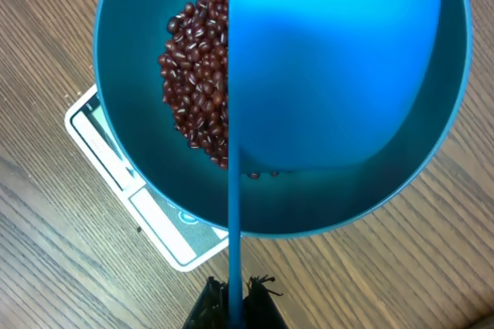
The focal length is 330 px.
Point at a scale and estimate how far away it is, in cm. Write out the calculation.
Location: (188, 240)
Opposite edges: (71, 107), (208, 258)
Apparent span = sqrt((208 - 71)**2 + (258 - 107)**2) = 204 px
Physical span ~ 15.2 cm
Distance = focal length * physical span / apparent span = 330 * 15.2 / 204 = 24.6 cm
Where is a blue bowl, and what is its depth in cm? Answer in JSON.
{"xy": [302, 202], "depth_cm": 18.1}
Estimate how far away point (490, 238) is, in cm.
24.5
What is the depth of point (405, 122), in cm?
16.2
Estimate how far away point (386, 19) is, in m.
0.153
